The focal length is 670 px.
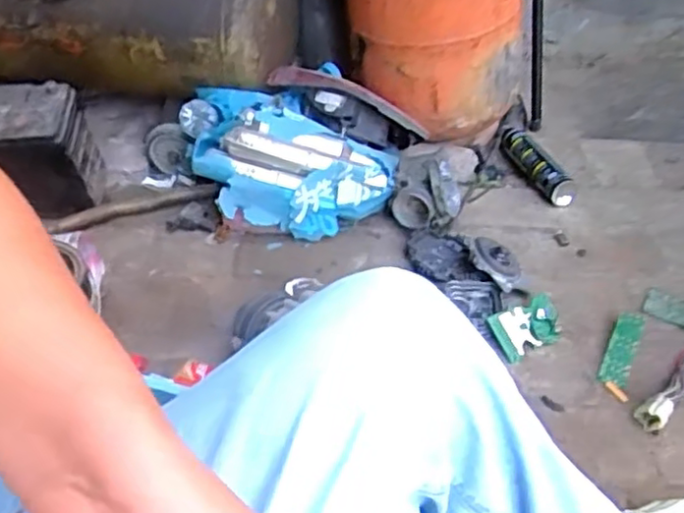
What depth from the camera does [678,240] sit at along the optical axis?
1075mm

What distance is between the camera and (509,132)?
4.185 ft

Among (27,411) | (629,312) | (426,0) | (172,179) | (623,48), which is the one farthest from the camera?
(623,48)

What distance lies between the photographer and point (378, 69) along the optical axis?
1.169 m

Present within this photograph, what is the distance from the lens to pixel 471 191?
119.6 centimetres

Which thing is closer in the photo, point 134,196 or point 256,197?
point 256,197

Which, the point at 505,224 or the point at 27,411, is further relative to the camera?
the point at 505,224

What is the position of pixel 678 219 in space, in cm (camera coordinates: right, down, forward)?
(56.2, -6.2, 111.2)

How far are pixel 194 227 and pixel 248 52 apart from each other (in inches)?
12.10

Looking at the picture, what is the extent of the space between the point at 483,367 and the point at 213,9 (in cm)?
90.0

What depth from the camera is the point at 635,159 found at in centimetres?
123.7

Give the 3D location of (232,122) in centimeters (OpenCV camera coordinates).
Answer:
(-18.8, -23.0, 114.2)

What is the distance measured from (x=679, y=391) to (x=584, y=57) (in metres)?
0.881

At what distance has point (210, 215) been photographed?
1.136 meters

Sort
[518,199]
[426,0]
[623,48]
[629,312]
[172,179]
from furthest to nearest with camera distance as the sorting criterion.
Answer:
[623,48] → [172,179] → [518,199] → [426,0] → [629,312]

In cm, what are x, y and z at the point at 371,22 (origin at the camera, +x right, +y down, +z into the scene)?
(5.0, -39.3, 111.8)

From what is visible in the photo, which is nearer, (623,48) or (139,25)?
(139,25)

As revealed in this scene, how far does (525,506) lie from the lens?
46.8 cm

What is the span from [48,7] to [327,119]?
51.6 centimetres

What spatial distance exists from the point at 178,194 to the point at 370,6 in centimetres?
46.1

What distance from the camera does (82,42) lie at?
115.9 centimetres

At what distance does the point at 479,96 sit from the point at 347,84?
243mm

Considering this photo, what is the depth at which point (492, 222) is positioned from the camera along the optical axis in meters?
1.127
